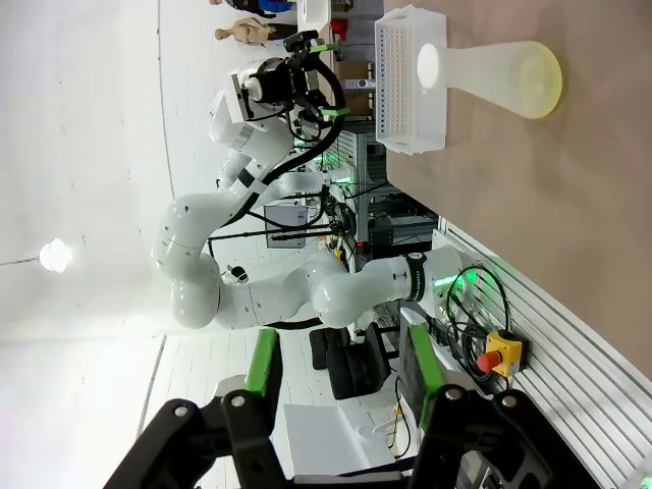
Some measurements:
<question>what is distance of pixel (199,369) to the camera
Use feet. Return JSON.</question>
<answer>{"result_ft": 10.3}</answer>
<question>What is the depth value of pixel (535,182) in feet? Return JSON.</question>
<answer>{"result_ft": 1.4}</answer>
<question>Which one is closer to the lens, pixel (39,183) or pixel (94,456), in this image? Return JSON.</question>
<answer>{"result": "pixel (94,456)"}</answer>
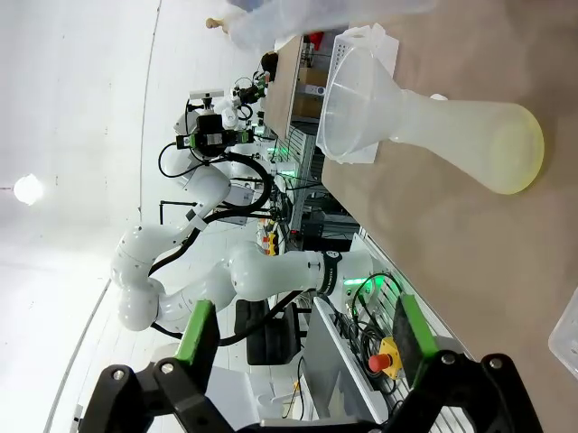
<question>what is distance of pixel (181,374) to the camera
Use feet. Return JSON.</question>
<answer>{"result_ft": 0.3}</answer>
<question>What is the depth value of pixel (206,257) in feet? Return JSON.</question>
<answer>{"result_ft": 13.5}</answer>
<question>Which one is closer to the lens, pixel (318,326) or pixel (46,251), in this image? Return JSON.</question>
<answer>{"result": "pixel (318,326)"}</answer>
